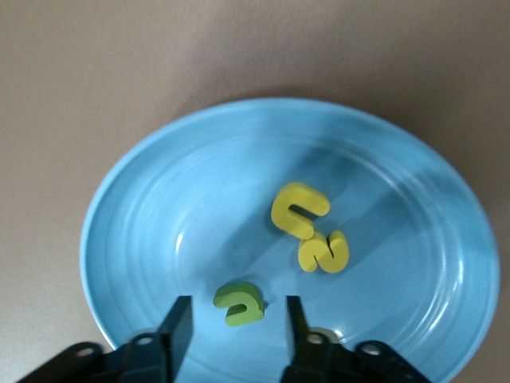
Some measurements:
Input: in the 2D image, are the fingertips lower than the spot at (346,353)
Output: no
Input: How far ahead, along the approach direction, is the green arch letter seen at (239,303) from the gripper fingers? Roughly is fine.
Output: 8 mm
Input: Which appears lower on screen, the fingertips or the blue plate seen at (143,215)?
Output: the fingertips
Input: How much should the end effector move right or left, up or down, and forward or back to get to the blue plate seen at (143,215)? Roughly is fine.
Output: left: 46 mm, then up: 53 mm, then back: 7 mm
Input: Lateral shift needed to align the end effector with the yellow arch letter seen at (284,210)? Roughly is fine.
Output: right: 23 mm
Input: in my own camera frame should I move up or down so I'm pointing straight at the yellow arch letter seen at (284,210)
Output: up
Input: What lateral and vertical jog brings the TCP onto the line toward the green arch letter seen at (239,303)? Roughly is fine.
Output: right: 0 mm, then up: 1 mm
